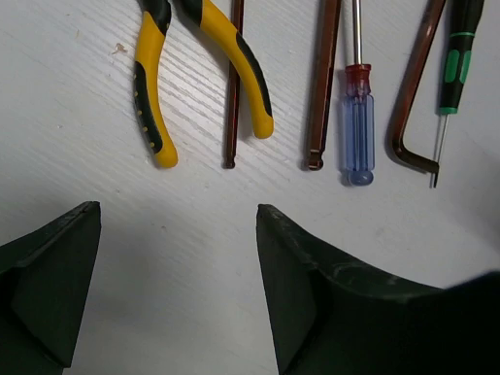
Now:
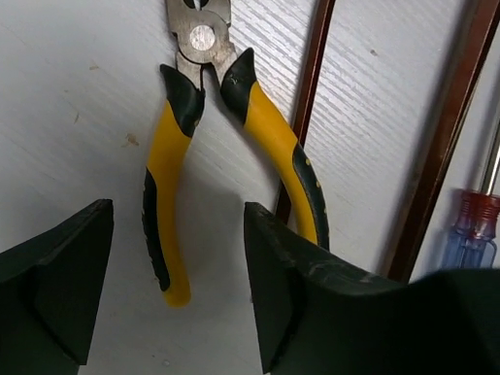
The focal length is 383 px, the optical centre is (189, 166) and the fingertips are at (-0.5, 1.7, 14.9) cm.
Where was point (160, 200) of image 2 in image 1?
[149, 82]
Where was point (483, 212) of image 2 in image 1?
[359, 76]
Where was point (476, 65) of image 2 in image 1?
out of view
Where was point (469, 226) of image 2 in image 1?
[354, 89]
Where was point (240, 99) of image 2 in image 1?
[196, 4]
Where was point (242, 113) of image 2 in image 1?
[198, 14]
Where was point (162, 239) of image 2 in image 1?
[153, 111]
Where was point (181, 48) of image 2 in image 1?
out of view
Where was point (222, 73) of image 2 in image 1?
out of view
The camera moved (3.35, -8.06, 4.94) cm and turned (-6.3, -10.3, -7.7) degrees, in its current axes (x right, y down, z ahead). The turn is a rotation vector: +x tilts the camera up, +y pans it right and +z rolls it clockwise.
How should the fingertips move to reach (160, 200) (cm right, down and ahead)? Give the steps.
Same point in image 1: (149, 82)
Lens distortion: small
Corrected for the turn = (149, 82) rotated by (6.3, 10.3, 7.7) degrees = (233, 36)
Shift in y = 36 - 200 = -164 px
Pixels from centre = 36 - 166 = -130 px
Depth = (focal length · move down - pixels from centre · move ahead) / shift = (383 · (-8.06) - (-130) · 4.94) / (-164) = (-3086.98 - (-642.2)) / (-164) = -2444.78 / (-164) = 14.9 cm
Right of the camera = (x - centre x) · depth / focal length = (160 - 189) · 14.9 / 383 = -1.1 cm
Down from the camera = (y - centre y) · depth / focal length = (200 - 166) · 14.9 / 383 = 1.3 cm
Offset = (right, down, depth) - fingertips = (-1.1, 1.3, 14.9) - (-0.5, 1.7, 14.9) = (-0.6, -0.4, 0.0) cm
If I closed now, would that point be between the fingertips? yes
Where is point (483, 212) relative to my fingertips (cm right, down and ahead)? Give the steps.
Same point in image 1: (359, 76)
Lens distortion: small
Corrected for the turn = (359, 76) rotated by (6.3, 10.3, 7.7) degrees = (473, 50)
Shift in y = 50 - 212 = -162 px
Pixels from centre = 50 - 166 = -116 px
Depth = (focal length · move down - pixels from centre · move ahead) / shift = (383 · (-8.06) - (-116) · 4.94) / (-162) = (-3086.98 - (-573.04)) / (-162) = -2513.94 / (-162) = 15.5 cm
Right of the camera = (x - centre x) · depth / focal length = (483 - 189) · 15.5 / 383 = 11.9 cm
Down from the camera = (y - centre y) · depth / focal length = (212 - 166) · 15.5 / 383 = 1.9 cm
Offset = (right, down, depth) - fingertips = (11.9, 1.9, 15.5) - (-0.5, 1.7, 14.9) = (12.4, 0.2, 0.6) cm
If I closed now, would that point be between the fingertips? no
